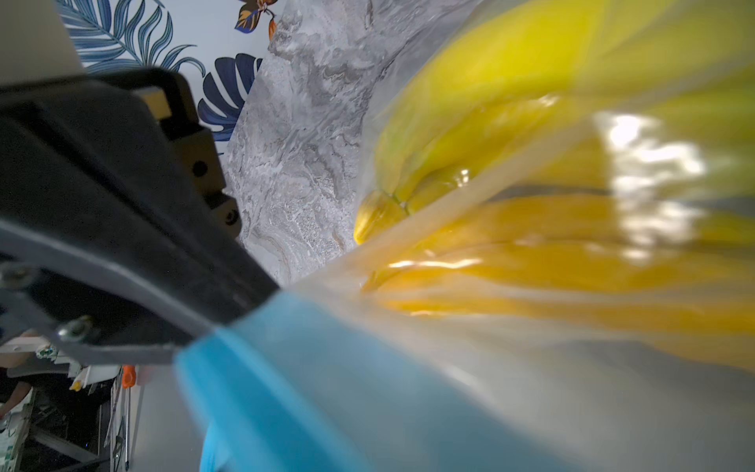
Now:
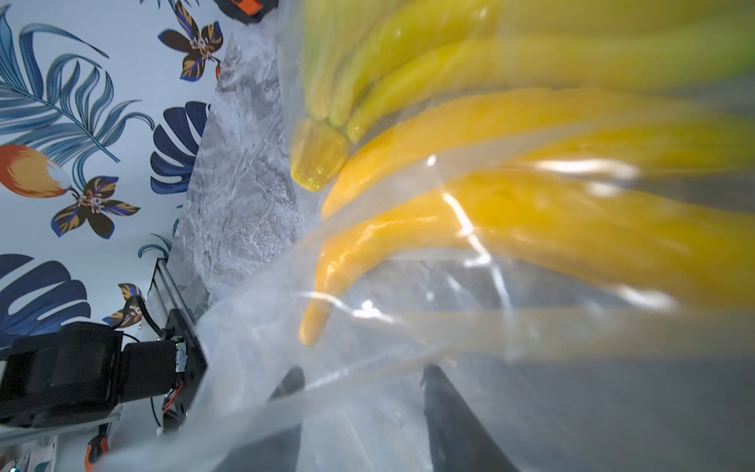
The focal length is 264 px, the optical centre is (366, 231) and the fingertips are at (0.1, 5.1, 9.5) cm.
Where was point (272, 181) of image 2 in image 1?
[321, 174]
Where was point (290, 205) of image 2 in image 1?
[335, 203]
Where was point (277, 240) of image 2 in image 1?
[319, 229]
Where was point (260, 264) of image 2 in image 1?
[300, 244]
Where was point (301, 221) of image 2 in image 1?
[344, 222]
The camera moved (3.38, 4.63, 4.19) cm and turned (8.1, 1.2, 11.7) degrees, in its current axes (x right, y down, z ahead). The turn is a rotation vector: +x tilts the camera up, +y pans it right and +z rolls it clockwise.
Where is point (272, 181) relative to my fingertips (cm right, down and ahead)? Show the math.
Same point in image 1: (321, 174)
Lens distortion: small
With the camera's turn undone = (321, 174) rotated by (-8.1, -1.2, -11.7) degrees = (309, 222)
Shift in y = 222 - 181 = 41 px
Pixels from centre = 222 - 231 = -9 px
Depth = (focal length × move down - pixels from centre × move ahead) / shift = (264 × 4.63 - (-9) × 4.19) / 41 = (1222.32 - (-37.71)) / 41 = 1260.03 / 41 = 30.7 cm
Right of the camera ≈ -10.8 cm
Down from the camera ≈ -5.3 cm
Offset = (right, down, depth) - fingertips = (-10.8, -5.3, 30.7) - (0.1, 5.1, 9.5) = (-10.9, -10.4, 21.2) cm
If I closed now, would that point be between the fingertips? no
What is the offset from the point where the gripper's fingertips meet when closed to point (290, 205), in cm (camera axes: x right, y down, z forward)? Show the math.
Same point in image 1: (335, 203)
Lens distortion: small
With the camera's turn undone = (335, 203) rotated by (-8.1, -1.2, -11.7) degrees = (328, 248)
Shift in y = 248 - 205 = 43 px
Pixels from centre = 248 - 231 = 17 px
Depth = (focal length × move down - pixels from centre × move ahead) / shift = (264 × 4.63 - 17 × 4.19) / 43 = (1222.32 - 71.23) / 43 = 1151.09 / 43 = 26.8 cm
Right of the camera ≈ -7.7 cm
Down from the camera ≈ -2.4 cm
Offset = (right, down, depth) - fingertips = (-7.7, -2.4, 26.8) - (0.1, 5.1, 9.5) = (-7.8, -7.5, 17.3) cm
If I closed now, would that point be between the fingertips? no
